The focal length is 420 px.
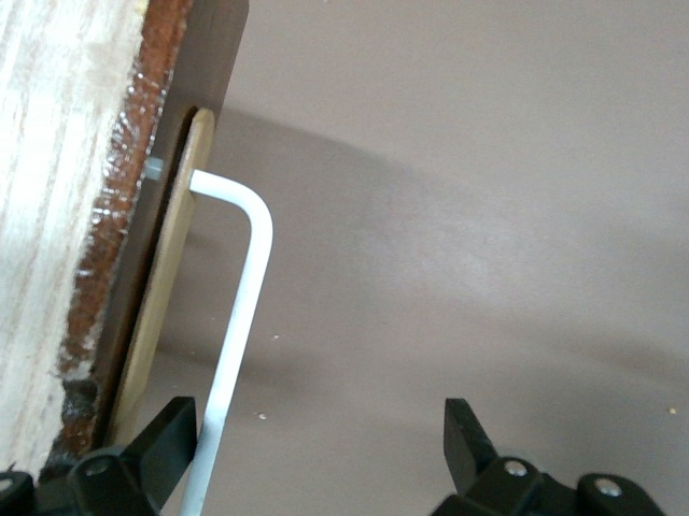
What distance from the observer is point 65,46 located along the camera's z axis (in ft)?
0.342

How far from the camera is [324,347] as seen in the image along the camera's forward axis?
0.288 m

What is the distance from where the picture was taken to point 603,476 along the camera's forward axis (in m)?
0.099

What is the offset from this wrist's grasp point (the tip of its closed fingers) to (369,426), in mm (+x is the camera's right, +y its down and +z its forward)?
(26, 53, 128)

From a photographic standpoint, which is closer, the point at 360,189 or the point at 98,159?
the point at 98,159

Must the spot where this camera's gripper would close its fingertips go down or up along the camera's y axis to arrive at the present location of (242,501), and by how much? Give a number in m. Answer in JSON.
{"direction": "down", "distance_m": 0.100}

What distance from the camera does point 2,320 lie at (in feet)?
0.358

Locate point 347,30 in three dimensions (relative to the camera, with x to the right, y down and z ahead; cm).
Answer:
(0.0, -16.2, 28.8)

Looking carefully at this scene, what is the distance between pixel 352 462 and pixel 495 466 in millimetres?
206

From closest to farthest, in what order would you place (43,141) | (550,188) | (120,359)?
(43,141) → (120,359) → (550,188)

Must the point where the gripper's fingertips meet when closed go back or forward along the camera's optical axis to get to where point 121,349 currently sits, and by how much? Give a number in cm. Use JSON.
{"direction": "back", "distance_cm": 3.9}

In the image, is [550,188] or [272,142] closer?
[272,142]

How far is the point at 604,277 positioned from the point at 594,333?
43mm

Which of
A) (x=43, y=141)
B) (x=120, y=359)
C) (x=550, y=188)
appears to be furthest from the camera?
(x=550, y=188)

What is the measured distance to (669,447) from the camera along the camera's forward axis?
0.324 m

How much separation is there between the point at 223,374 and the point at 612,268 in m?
0.305

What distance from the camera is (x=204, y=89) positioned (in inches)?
5.56

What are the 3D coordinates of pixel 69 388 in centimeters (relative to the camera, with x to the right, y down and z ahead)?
(-7.4, 3.4, 11.0)

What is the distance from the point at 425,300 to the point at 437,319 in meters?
0.017

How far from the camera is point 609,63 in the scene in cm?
31.5

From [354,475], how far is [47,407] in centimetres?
22.8

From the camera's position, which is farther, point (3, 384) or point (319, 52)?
point (319, 52)

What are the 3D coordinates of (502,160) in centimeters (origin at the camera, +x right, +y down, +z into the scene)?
(11.3, -7.5, 30.4)

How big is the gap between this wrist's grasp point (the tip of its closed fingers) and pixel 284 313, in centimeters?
12.7

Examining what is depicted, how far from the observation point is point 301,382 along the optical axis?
0.286 meters

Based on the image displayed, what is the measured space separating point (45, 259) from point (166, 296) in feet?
0.143

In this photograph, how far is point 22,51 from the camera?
0.104 metres
